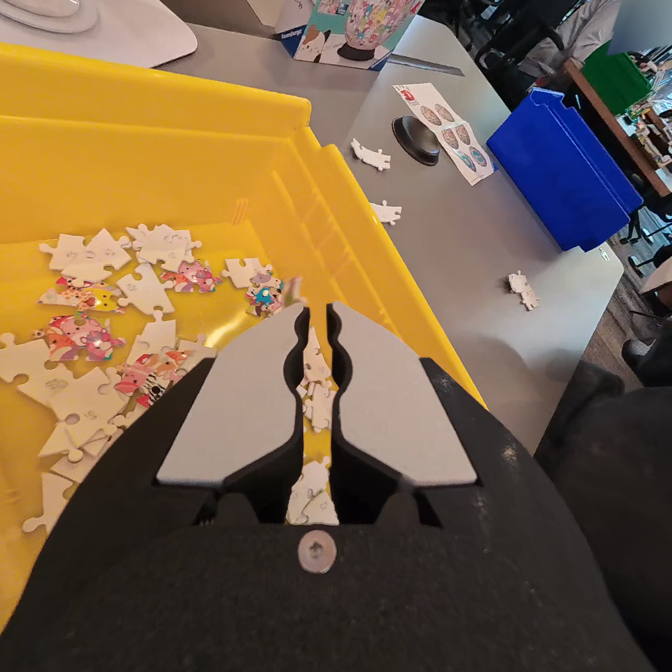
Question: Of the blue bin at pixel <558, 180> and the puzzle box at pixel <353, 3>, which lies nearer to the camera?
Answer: The puzzle box is nearer.

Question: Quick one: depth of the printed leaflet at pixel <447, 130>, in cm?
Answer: Looks like 55.4 cm.

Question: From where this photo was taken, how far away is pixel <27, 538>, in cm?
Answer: I'd estimate 13.5 cm.

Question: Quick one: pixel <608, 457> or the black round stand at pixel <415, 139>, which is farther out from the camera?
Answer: The black round stand at pixel <415, 139> is the more distant one.

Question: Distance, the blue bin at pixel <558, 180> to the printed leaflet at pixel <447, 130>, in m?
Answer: It's about 0.220 m.

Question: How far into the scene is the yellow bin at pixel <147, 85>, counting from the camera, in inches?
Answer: It's 5.6 in away.

